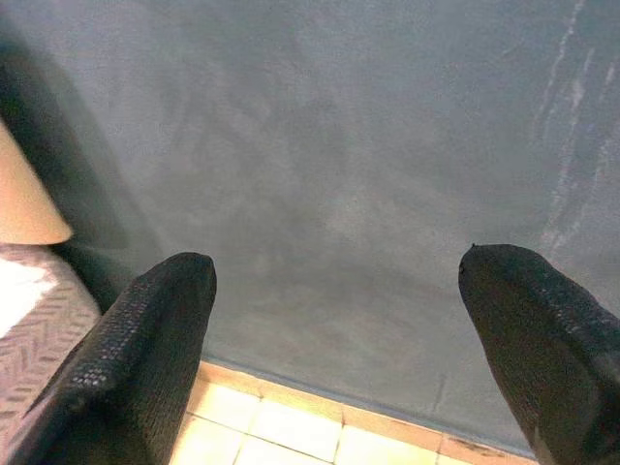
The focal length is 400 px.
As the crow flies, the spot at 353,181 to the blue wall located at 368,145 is five centimetres.
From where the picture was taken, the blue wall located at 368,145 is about forty centimetres away.
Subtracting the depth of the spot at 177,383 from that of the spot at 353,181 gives thirty-six centimetres.
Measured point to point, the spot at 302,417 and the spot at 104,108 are sixty-eight centimetres apart.
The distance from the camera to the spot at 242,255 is fifty-eight centimetres.
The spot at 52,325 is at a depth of sixty-two centimetres.
